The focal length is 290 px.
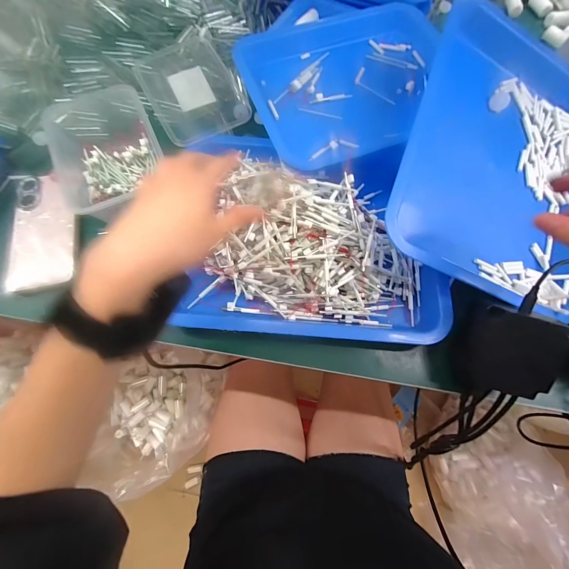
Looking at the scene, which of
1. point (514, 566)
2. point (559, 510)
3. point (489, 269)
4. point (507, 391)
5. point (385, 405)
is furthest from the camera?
point (514, 566)

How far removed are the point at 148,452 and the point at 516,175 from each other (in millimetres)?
878

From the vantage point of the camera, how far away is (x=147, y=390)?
708 millimetres

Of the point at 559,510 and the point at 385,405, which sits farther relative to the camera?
the point at 559,510

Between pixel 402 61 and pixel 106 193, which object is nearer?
pixel 106 193

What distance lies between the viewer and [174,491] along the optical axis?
86.4 centimetres

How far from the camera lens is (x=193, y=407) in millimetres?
707

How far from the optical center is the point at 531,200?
36.5 centimetres

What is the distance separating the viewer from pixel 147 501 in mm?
807

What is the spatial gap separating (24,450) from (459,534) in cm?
110.8

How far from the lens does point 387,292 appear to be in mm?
346

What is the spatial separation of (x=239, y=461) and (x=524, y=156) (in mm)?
580

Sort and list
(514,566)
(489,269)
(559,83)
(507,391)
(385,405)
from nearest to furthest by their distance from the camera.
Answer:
(507,391), (489,269), (559,83), (385,405), (514,566)

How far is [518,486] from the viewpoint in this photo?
2.476 feet

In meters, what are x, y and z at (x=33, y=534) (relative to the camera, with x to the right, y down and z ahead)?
(-0.162, 0.161, 0.184)

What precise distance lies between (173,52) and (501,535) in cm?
143.9

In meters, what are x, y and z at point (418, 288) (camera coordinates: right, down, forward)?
(0.162, 0.005, 0.345)

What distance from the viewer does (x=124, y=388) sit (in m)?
0.750

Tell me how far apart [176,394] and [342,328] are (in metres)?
0.570

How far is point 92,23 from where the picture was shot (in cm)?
48.1

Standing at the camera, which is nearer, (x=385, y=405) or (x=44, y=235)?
(x=44, y=235)

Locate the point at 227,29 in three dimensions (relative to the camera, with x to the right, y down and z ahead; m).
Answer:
(-0.097, -0.436, 0.489)

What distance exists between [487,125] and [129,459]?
2.935 feet
